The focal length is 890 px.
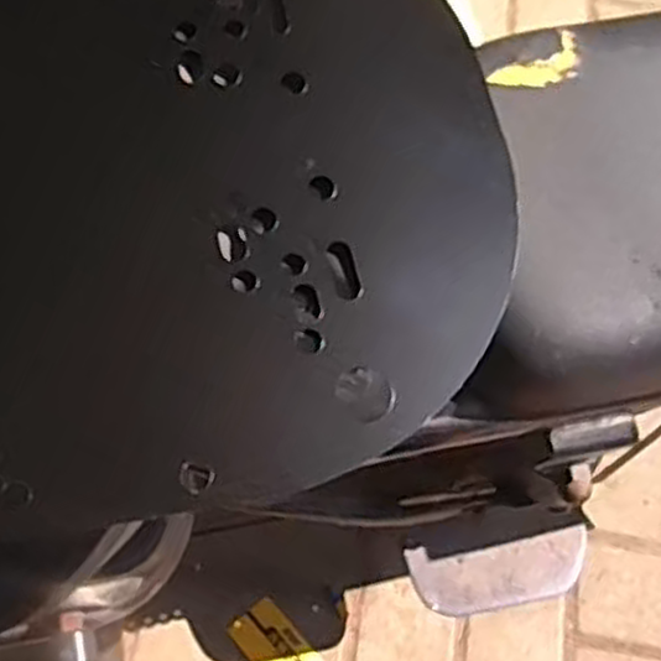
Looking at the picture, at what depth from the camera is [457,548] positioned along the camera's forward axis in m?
0.674

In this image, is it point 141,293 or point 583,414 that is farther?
point 141,293

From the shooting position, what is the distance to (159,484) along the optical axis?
0.513m

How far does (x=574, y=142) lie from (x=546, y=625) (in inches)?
23.28

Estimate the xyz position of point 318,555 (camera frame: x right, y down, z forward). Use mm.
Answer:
(-12, 211, 825)

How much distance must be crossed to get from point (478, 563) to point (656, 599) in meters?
0.272

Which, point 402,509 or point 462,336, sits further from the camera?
point 402,509

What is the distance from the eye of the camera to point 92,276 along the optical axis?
47.1 cm

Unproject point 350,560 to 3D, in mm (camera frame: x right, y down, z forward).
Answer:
(18, 216, 828)

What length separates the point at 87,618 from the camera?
0.531m

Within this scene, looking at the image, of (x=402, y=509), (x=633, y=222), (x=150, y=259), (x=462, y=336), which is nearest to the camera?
(x=462, y=336)

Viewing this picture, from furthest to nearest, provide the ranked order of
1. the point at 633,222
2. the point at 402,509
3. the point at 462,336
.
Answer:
the point at 402,509 → the point at 633,222 → the point at 462,336

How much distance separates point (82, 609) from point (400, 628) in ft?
1.243

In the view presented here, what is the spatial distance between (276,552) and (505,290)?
60.4cm

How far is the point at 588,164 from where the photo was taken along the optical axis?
35.5 cm

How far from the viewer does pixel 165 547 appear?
1.749 feet

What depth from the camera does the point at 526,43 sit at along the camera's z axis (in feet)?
1.191

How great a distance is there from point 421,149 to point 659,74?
0.139m

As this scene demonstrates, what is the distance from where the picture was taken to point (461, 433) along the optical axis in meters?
0.370

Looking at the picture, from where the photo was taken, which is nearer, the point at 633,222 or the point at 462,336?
the point at 462,336

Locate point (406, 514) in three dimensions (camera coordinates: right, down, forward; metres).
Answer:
(0.056, 0.140, 0.674)

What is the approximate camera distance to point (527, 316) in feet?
1.105

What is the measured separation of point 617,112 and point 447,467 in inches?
14.02
